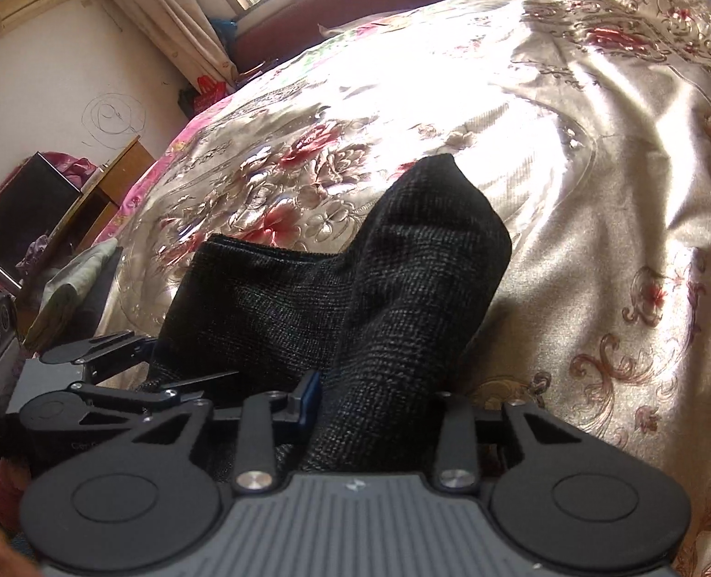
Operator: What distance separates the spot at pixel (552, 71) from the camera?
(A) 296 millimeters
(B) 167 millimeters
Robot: A
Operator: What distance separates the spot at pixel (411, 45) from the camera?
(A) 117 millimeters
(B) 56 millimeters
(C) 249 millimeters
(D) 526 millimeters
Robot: D
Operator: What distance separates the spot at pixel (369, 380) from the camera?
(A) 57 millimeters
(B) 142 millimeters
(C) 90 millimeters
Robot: C
